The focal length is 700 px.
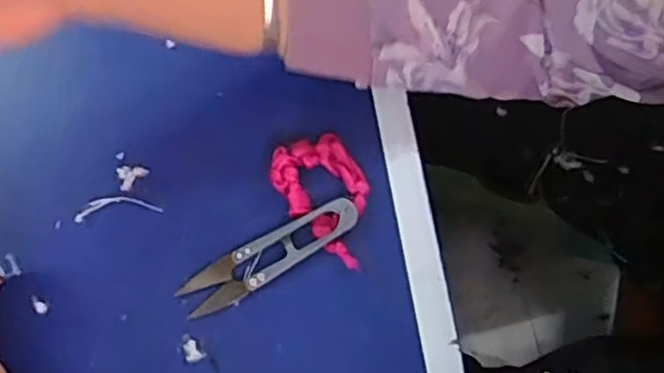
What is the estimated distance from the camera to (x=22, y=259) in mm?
381

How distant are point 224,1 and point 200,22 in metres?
0.015

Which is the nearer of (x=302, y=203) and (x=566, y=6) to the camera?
(x=566, y=6)

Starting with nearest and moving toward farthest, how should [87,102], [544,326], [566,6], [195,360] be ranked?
[566,6] < [195,360] < [87,102] < [544,326]

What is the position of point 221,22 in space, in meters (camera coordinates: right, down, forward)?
(-0.053, -0.079, 0.336)

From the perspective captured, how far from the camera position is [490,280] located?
0.907 meters

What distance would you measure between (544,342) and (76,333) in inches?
26.32

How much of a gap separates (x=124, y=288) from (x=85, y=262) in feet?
0.086

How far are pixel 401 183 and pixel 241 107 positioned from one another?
0.100 m

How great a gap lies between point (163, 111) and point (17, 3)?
0.124m

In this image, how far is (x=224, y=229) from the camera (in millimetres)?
382

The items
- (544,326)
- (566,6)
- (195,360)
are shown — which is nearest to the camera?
(566,6)

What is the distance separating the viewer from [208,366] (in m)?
0.366

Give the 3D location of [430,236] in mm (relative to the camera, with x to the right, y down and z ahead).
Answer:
(54, 27, 382)

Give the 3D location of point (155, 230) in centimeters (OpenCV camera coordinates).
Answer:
(-9.7, 2.4, 38.3)

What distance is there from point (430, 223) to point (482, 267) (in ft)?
1.803

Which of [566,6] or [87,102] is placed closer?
[566,6]

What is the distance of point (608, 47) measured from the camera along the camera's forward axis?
327 mm

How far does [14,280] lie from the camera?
37.8 cm

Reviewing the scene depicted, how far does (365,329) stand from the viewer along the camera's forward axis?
36.6 cm

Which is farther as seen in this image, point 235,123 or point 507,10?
point 235,123

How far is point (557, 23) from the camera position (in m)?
0.338

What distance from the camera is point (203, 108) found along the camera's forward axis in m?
0.402
